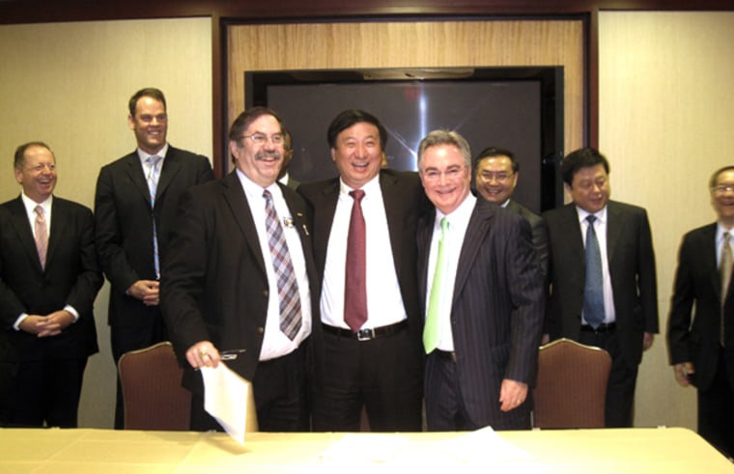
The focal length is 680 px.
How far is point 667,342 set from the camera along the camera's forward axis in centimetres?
338

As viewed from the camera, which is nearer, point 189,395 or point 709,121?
point 189,395

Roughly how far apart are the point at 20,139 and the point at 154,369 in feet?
8.13

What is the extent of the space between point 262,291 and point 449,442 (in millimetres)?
920

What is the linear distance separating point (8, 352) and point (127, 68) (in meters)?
1.83

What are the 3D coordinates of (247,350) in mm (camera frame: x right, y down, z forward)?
(-418, 399, 2363)

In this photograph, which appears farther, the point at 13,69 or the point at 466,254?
the point at 13,69

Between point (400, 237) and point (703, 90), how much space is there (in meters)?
2.55

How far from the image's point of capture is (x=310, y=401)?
2.66 metres

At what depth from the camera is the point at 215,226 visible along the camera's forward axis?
8.01 feet

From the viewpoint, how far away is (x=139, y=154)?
11.5 feet

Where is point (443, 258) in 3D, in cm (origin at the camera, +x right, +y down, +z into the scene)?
(27, 8, 240)

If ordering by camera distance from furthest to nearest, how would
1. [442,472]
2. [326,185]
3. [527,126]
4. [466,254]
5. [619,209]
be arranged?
1. [527,126]
2. [619,209]
3. [326,185]
4. [466,254]
5. [442,472]

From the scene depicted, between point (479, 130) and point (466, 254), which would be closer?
point (466, 254)

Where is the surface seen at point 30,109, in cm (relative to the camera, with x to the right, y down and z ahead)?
(-211, -80, 423)

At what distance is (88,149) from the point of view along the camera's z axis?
4.21 metres

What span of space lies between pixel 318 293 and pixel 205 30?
226cm

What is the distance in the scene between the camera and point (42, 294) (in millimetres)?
3371

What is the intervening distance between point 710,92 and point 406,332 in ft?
8.90

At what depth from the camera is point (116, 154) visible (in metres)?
4.20

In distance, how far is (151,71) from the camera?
4133 millimetres

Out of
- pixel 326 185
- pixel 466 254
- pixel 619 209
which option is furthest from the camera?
pixel 619 209

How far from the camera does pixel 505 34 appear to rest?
4.06 m
